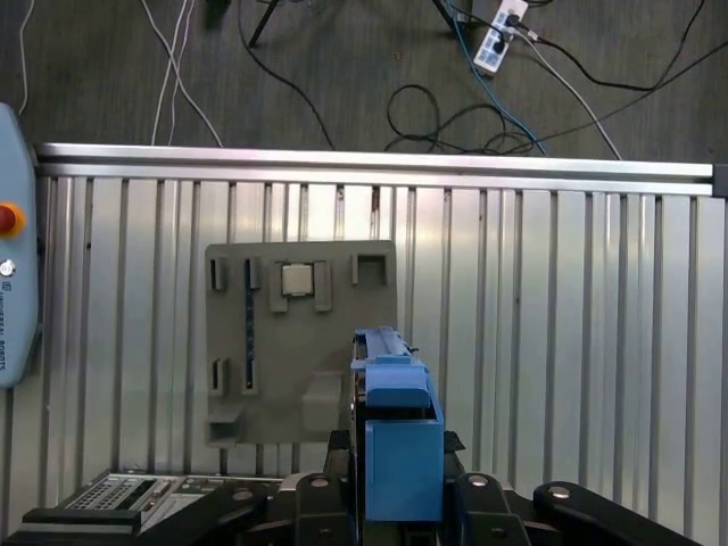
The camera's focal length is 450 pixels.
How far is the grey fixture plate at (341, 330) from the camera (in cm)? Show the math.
Actual span ≈ 21.7 cm
Edges: (300, 242), (300, 443)
Apparent span = 443 - 242 = 201 px
Depth = focal length × actual span / apparent span = 450 × 21.7 / 201 = 48.6 cm
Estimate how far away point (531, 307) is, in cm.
50.3
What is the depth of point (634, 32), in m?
1.38
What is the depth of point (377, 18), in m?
1.36
